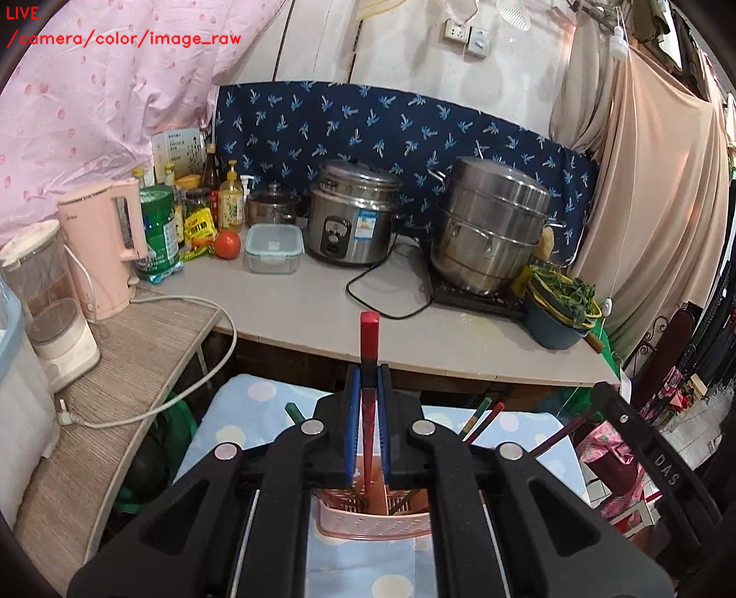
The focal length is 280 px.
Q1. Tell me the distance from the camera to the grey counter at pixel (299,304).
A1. about 0.58 m

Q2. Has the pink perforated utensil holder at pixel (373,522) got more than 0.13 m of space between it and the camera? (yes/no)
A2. yes

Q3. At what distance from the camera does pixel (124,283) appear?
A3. about 0.39 m

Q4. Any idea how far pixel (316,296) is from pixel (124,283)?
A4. about 0.42 m

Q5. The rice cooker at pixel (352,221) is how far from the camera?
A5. about 0.66 m

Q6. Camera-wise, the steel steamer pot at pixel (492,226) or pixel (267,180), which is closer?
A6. the steel steamer pot at pixel (492,226)

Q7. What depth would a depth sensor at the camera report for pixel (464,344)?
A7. about 0.58 m

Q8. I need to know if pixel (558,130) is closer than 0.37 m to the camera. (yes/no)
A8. no

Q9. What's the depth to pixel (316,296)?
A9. about 0.62 m

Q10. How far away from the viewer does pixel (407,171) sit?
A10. about 0.86 m

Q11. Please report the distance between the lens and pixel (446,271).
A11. about 0.69 m

